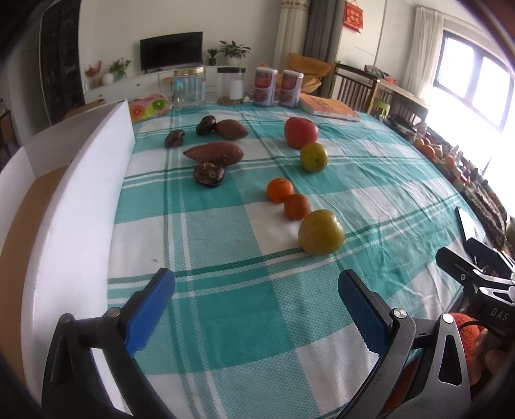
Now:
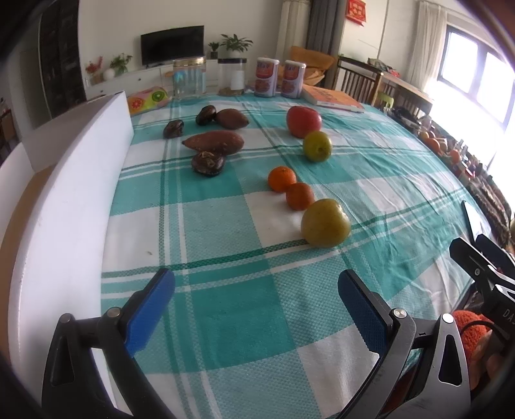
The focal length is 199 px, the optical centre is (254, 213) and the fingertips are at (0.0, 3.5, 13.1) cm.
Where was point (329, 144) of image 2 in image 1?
[325, 155]
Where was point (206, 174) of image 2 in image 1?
[208, 185]
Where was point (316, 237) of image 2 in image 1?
[312, 246]
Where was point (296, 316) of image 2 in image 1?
[294, 319]
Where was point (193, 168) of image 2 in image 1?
[195, 179]
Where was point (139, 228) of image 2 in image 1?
[144, 236]
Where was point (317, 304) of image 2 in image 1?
[314, 308]
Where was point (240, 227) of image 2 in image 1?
[240, 237]
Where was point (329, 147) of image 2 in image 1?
[325, 158]
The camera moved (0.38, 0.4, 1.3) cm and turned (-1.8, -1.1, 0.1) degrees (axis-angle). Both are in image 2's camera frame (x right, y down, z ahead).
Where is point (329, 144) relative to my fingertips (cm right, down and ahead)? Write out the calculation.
In image 1: (325, 155)
Lens distortion: small
Without the rotation = (325, 155) rotated by (1.8, 1.1, -0.1) degrees = (330, 148)
Shift in y = 148 − 144 = 4 px, too small to triangulate
Depth ≈ 27.3 cm
Right of the camera ≈ 11.2 cm
Down from the camera ≈ -10.4 cm
From the fingertips = (right, down, depth) − fingertips = (11.2, -10.4, 27.3) − (0.0, 3.5, 13.1) = (11.2, -13.9, 14.2) cm
Between the fingers? no
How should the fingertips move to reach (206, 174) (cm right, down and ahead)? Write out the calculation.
In image 1: (208, 185)
Lens distortion: small
Without the rotation = (208, 185) rotated by (1.8, 1.1, -0.1) degrees = (212, 179)
Shift in x = 212 − 206 = 6 px, too small to triangulate
Depth ≈ 25.7 cm
Right of the camera ≈ -6.4 cm
Down from the camera ≈ -5.1 cm
From the fingertips = (right, down, depth) − fingertips = (-6.4, -5.1, 25.7) − (0.0, 3.5, 13.1) = (-6.4, -8.6, 12.6) cm
Between the fingers? no
